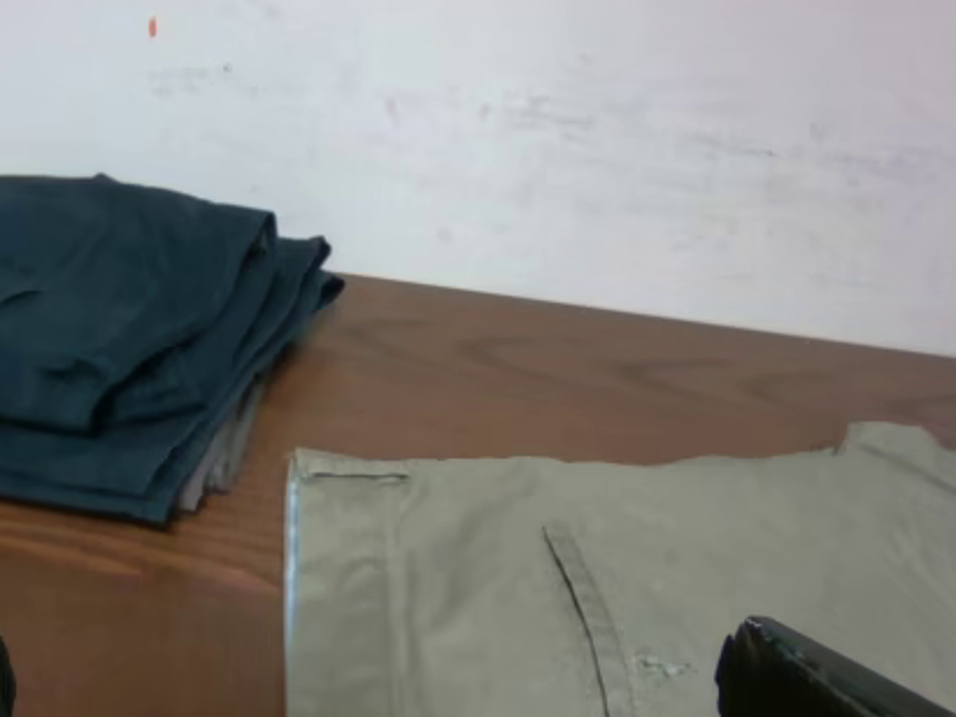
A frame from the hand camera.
[INFO] end effector lateral offset to the pale fabric at (x=494, y=571): right: 0.054 m
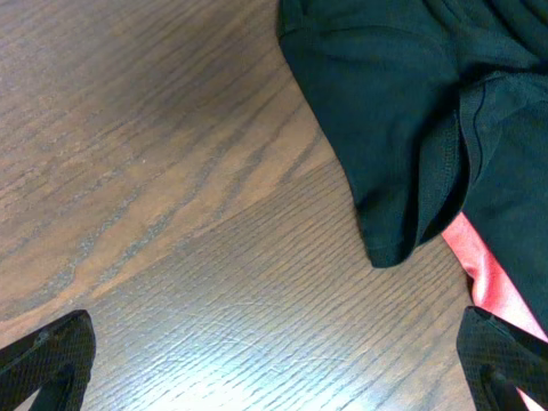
[INFO] end effector lateral offset to the black garment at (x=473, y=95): right: 0.127 m
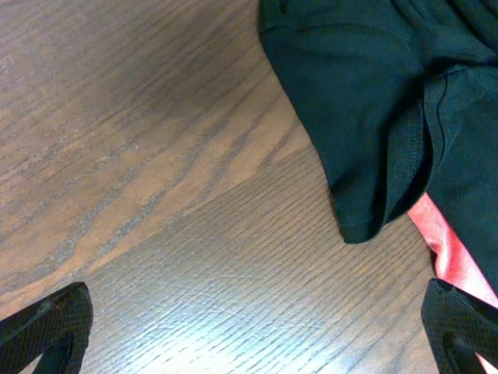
[INFO] end effector lateral offset to the black garment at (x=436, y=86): right: 0.127 m
